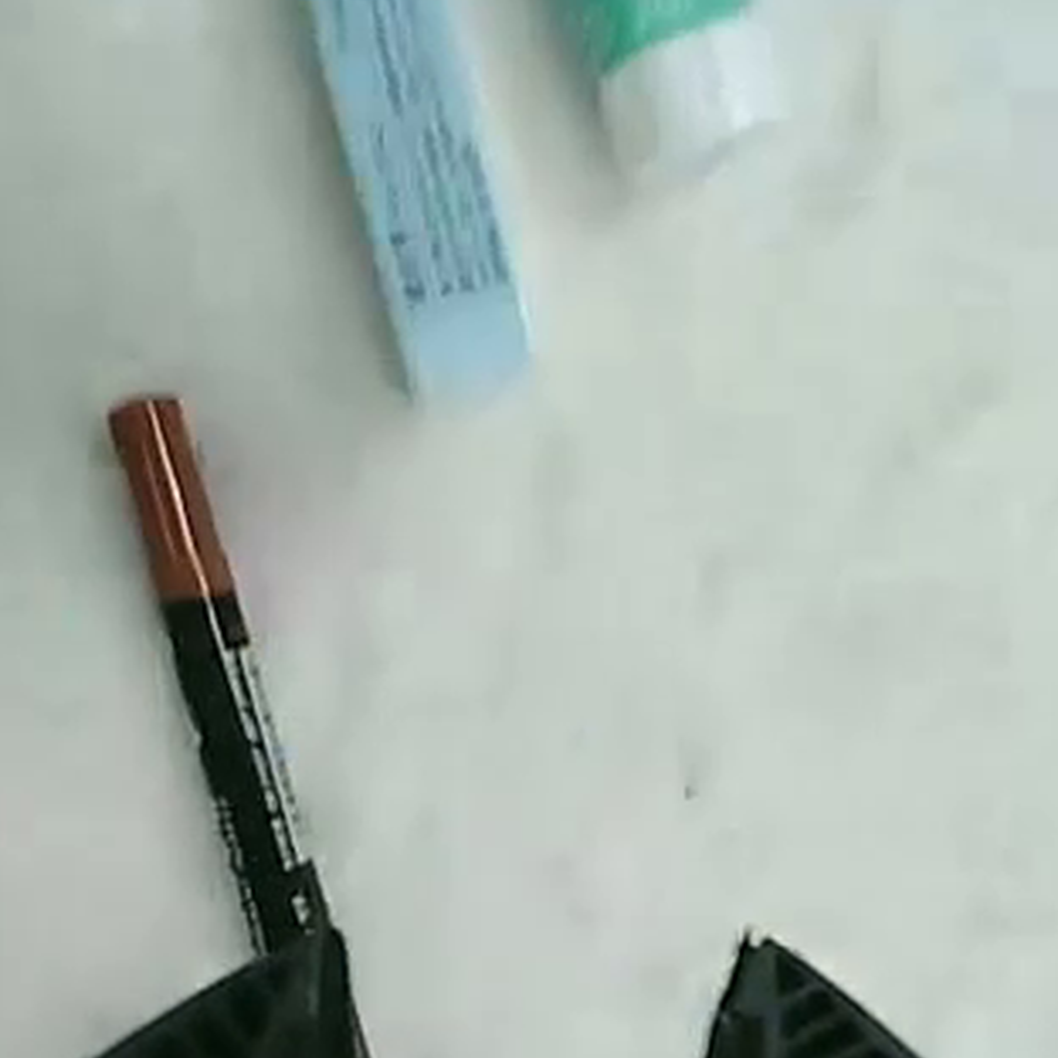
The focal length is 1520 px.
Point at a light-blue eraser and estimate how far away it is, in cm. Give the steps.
Location: (456, 256)
Endpoints: (355, 169), (480, 137)
Apparent size = √((480 − 355)² + (169 − 137)²) = 129 px
True size ≈ 1.6 cm
Depth = focal length × true size / apparent size = 1520 × 1.6 / 129 = 18.9 cm
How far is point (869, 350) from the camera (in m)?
0.205
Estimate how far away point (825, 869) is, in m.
0.214
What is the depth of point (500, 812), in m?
0.213
